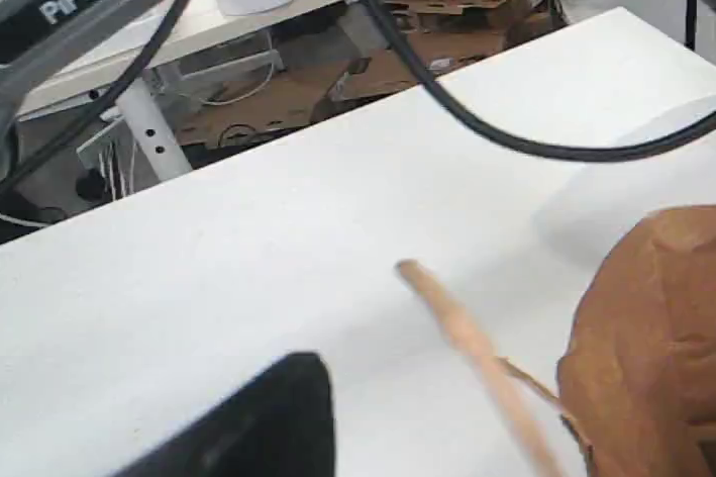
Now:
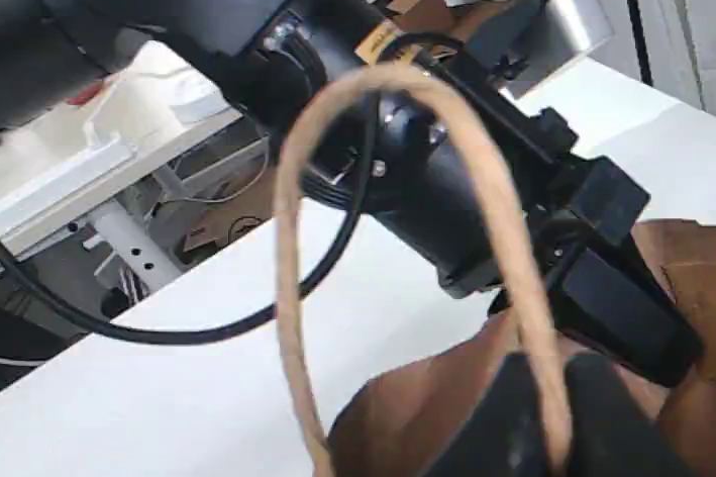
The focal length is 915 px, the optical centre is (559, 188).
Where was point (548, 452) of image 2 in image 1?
on the gripper
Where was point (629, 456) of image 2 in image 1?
on the gripper
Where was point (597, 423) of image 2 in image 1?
on the gripper
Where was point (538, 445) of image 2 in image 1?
on the gripper
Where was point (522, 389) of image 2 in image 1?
on the gripper
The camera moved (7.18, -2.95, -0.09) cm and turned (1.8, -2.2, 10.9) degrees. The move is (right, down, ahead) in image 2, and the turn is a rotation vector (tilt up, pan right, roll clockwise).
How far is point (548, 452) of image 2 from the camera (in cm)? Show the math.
In image 1: it moves with the camera, so can't triangulate
Depth: about 9.7 cm
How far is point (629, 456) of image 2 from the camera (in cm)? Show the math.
In image 1: it moves with the camera, so can't triangulate
Depth: about 8.7 cm
